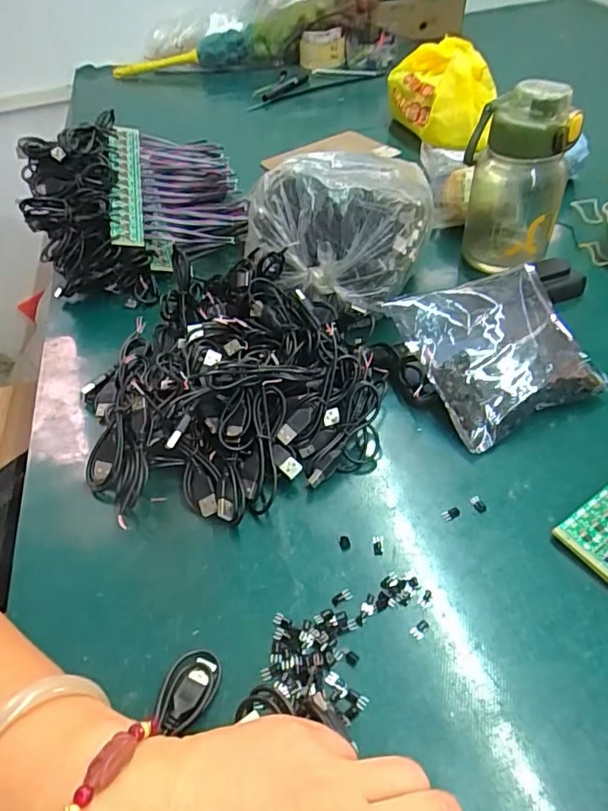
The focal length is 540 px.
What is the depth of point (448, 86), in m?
0.70
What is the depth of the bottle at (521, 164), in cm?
53.9
